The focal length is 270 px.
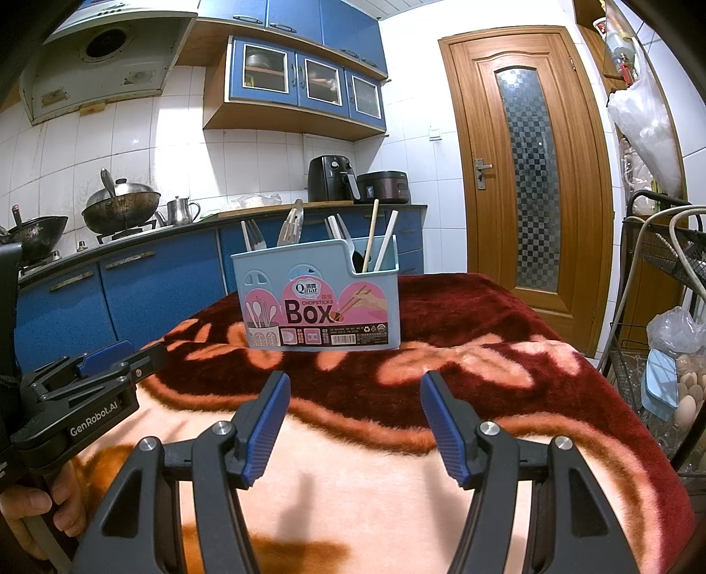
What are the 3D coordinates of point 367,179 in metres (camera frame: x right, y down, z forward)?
(0.078, -0.736, 1.442)

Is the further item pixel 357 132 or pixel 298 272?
pixel 357 132

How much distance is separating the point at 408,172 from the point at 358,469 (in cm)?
172.5

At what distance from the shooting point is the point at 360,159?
5.663 ft

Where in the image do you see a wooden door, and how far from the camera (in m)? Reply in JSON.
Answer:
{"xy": [525, 168], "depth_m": 1.077}

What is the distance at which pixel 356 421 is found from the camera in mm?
179

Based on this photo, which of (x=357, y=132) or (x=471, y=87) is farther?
(x=357, y=132)

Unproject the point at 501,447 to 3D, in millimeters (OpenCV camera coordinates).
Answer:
(43, 41, 63)

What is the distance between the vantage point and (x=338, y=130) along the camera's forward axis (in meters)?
1.413

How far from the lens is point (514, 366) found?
0.212 m

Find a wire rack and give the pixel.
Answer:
[624,379]

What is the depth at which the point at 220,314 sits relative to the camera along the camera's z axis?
0.444 m

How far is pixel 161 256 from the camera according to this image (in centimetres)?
60.0

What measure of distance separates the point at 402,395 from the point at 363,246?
0.617 ft

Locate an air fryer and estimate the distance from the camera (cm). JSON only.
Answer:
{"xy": [329, 177], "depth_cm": 124.2}

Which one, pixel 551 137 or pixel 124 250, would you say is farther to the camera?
pixel 551 137

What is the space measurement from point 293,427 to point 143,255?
67.2 cm

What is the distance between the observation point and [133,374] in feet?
0.406

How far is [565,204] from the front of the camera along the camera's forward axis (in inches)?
39.06

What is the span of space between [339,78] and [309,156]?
0.545 metres
